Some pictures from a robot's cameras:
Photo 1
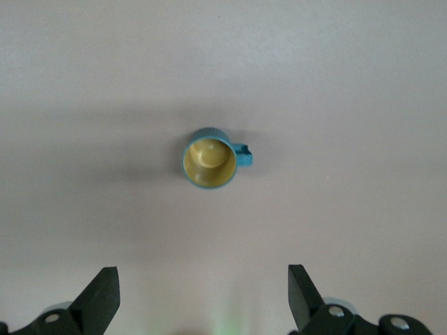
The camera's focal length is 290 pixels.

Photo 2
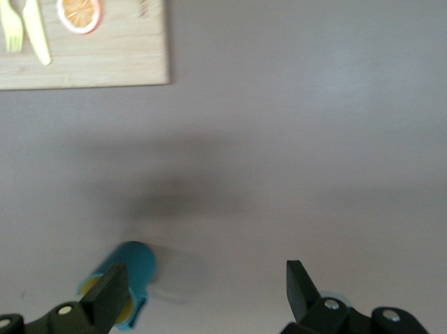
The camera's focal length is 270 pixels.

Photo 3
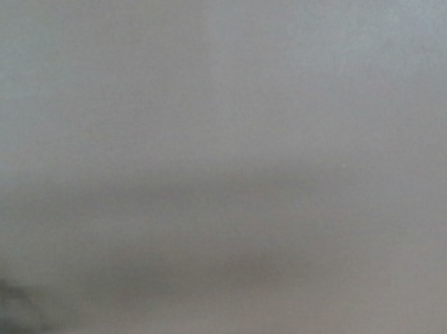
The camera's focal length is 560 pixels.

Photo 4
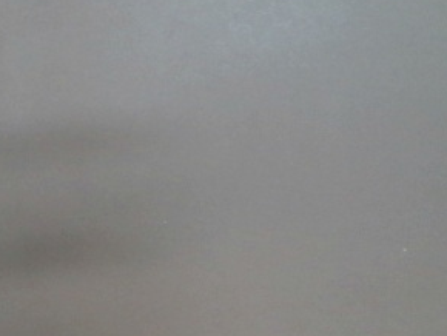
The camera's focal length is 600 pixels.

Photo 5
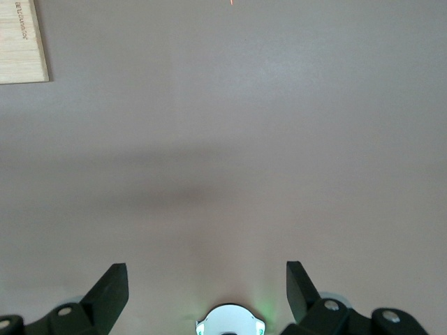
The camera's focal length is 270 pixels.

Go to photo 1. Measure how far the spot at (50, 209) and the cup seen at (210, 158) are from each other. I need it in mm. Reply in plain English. I get 317 mm.
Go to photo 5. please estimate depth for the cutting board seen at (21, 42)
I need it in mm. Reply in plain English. Roughly 567 mm from the viewpoint.
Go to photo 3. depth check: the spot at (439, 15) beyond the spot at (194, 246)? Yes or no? no
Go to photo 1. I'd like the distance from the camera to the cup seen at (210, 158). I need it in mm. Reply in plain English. The depth is 504 mm.
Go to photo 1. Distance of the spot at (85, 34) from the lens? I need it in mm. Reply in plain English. The depth is 445 mm.
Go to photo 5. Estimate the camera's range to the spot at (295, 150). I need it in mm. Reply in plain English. Around 628 mm.
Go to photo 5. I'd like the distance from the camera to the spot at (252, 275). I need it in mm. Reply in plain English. Looks like 711 mm.
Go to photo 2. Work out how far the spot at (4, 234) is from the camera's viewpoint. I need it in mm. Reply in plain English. I'd say 444 mm.
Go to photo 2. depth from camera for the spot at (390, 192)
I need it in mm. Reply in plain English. Roughly 386 mm.
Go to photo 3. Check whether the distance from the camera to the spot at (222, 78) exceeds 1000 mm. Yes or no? no
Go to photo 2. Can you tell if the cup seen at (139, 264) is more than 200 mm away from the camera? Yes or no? yes
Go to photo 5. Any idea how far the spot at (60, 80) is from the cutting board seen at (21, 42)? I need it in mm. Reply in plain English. The distance is about 100 mm.
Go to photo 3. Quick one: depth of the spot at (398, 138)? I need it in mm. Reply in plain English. I'd estimate 597 mm.
